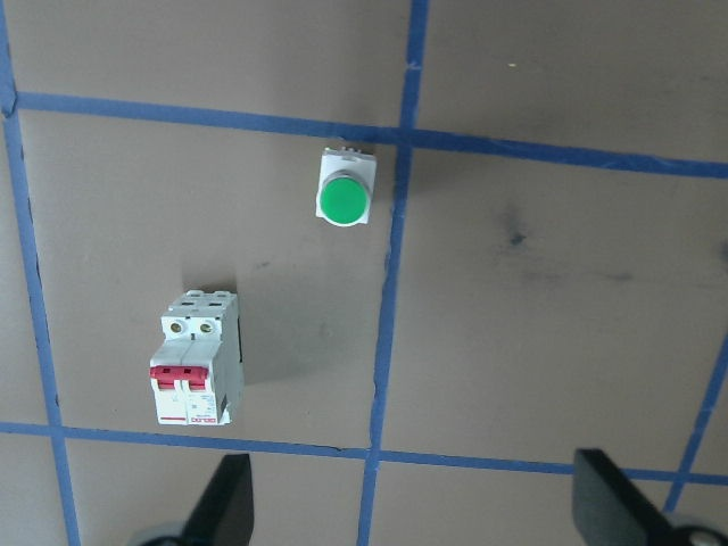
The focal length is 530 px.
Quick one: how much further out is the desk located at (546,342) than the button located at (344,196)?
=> about 3.9 inches
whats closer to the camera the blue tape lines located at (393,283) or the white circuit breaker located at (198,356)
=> the white circuit breaker
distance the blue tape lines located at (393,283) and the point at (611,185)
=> about 5.9 inches
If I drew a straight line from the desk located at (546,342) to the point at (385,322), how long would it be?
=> about 4.5 inches
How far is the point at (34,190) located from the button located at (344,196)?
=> about 8.1 inches
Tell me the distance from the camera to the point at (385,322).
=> about 14.2 inches
